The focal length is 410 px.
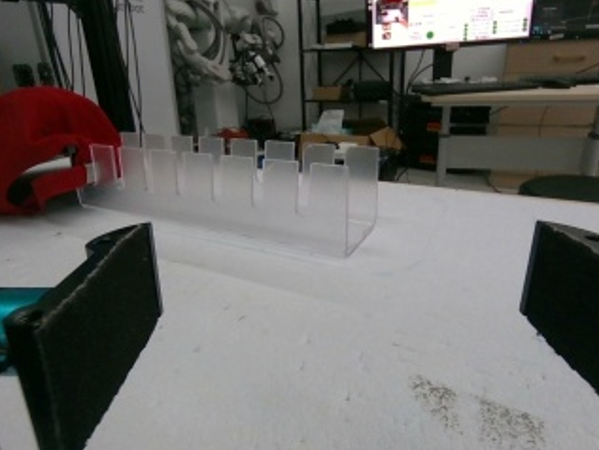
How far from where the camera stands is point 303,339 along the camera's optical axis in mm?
211

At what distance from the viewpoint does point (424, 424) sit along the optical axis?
0.160 meters

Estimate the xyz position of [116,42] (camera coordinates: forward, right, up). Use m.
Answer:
(1.326, -0.598, 0.595)

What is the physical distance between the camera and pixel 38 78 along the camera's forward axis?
186.9 centimetres

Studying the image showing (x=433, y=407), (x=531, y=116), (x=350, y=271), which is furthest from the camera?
(x=531, y=116)

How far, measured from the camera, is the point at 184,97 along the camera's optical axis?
292.1 centimetres

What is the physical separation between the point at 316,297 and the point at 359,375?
6.9 cm

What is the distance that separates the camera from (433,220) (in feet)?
1.150

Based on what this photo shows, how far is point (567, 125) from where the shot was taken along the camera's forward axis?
214.5 centimetres

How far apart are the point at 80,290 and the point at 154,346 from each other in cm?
16.0

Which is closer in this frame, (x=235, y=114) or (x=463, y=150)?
(x=463, y=150)

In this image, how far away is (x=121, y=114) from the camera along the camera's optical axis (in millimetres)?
1391

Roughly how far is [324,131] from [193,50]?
3.273 ft

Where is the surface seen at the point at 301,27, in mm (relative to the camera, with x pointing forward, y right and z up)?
(3014, 13, 1454)

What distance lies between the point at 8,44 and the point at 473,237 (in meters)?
2.249

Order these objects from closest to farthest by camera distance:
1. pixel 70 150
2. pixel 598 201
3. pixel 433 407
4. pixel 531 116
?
pixel 433 407, pixel 70 150, pixel 598 201, pixel 531 116

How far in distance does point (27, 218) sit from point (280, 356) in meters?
0.335

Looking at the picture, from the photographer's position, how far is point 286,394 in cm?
17.6

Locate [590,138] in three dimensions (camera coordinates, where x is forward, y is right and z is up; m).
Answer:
(1.603, 1.138, 0.336)

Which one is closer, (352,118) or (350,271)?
(350,271)

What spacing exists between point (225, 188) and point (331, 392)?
19.0 cm

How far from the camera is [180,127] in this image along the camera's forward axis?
2.862 metres

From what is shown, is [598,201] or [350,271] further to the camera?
[598,201]
